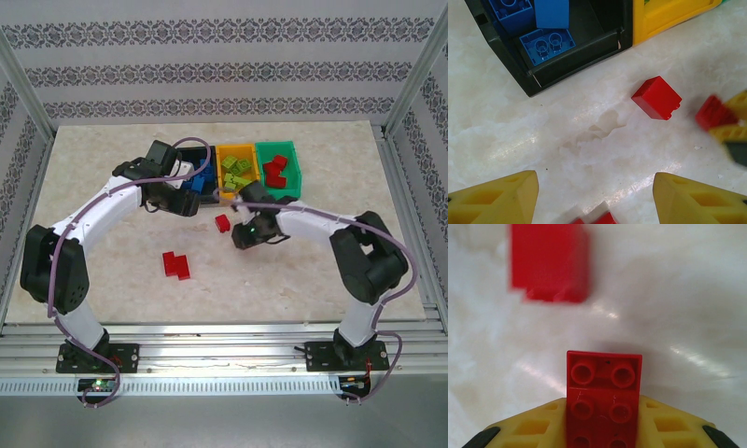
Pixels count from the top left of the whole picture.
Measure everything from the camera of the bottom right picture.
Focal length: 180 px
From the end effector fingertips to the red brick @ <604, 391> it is 2 centimeters.
